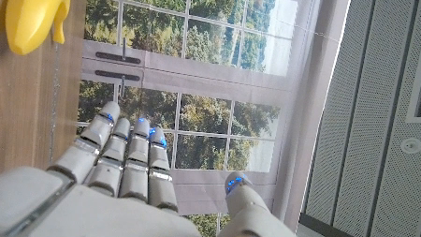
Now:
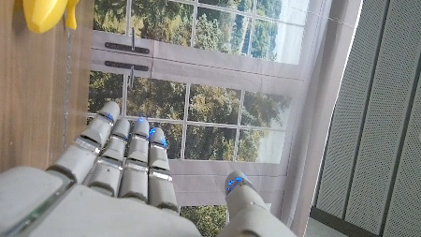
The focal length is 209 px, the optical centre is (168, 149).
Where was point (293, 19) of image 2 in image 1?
[281, 32]
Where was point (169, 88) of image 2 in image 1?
[160, 98]
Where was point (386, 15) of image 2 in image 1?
[369, 29]
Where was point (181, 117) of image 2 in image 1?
[171, 126]
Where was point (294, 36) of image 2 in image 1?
[282, 48]
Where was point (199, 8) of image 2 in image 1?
[190, 20]
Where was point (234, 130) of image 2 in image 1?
[224, 140]
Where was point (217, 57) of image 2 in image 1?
[207, 68]
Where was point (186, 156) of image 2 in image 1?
[177, 166]
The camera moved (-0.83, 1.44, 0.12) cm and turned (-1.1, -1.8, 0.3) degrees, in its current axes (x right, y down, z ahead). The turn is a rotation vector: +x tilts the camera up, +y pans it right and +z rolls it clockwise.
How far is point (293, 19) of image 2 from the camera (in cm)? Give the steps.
Same point in image 1: (281, 32)
Lens distortion: small, but non-square pixels can throw off triangulation
Depth ≈ 70.7 cm
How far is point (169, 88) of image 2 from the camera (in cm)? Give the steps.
Same point in image 1: (160, 98)
Lens distortion: small, but non-square pixels can throw off triangulation
Depth ≈ 65.8 cm
